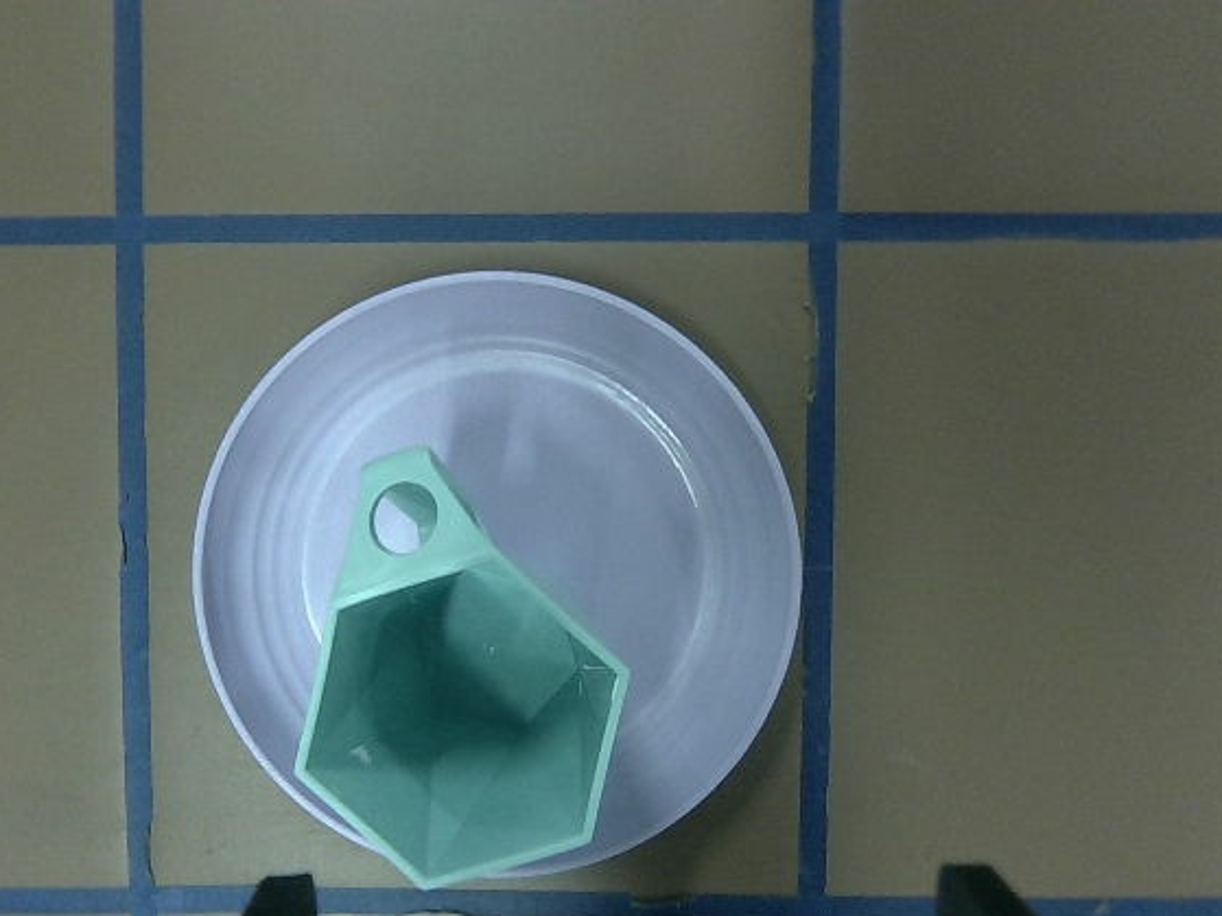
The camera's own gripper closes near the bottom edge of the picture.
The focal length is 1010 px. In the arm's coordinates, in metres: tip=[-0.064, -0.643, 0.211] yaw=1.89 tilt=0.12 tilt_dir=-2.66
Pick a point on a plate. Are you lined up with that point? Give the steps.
Plate: at (611, 460)
Where the gripper would land: (602, 759)
Gap right in the image ≈ 0.007 m
Gap up in the image ≈ 0.082 m
Image right, in the arm's axes = (cos(yaw), sin(yaw)) = (cos(1.89), sin(1.89)) = (-0.314, 0.949)
Image up, in the arm's axes = (-sin(yaw), cos(yaw)) = (-0.949, -0.314)
Move = gap right × image right + gap up × image up = 0.007 × (-0.314, 0.949) + 0.082 × (-0.949, -0.314) = (-0.080, -0.019) m
Target = tip + move = (-0.064, -0.643) + (-0.080, -0.019) = (-0.144, -0.662) m
Length of the move = √((-0.080)² + (-0.019)²) = 0.082 m
Lined up (within 0.02 m)? 0.082 ≥ 0.02, so no
